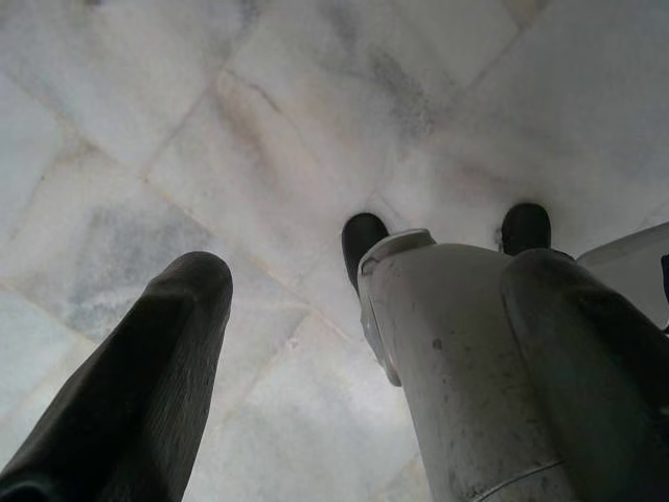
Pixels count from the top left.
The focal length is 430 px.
Operator: At what distance from the camera does the spot at x=478, y=386 appear, in centimetres?
Robot: About 11.3 cm
Operator: If you stretched a string from the spot at x=152, y=19 straight to the spot at x=447, y=154, how long would it be, in centimetres?
Robot: About 43.7 cm
Operator: Compute the depth of the spot at x=248, y=194 in camera coordinates. [centimetres]
Robot: About 59.2 cm
